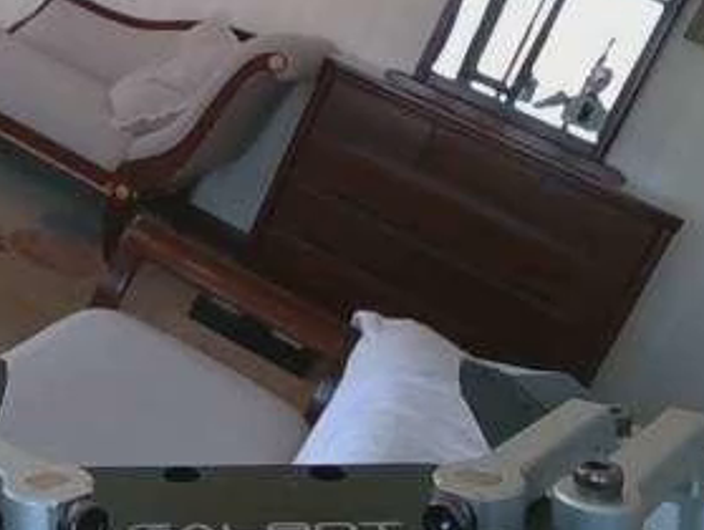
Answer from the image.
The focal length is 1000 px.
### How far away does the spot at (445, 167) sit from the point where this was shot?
It's about 124.1 in away.

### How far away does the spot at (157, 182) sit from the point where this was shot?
It's about 119.9 in away.

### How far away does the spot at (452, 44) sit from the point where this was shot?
It's about 137.4 in away.

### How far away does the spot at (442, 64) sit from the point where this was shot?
It's about 138.3 in away.

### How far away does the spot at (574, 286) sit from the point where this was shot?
It's about 124.8 in away.

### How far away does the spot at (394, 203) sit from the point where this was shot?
It's about 125.8 in away.

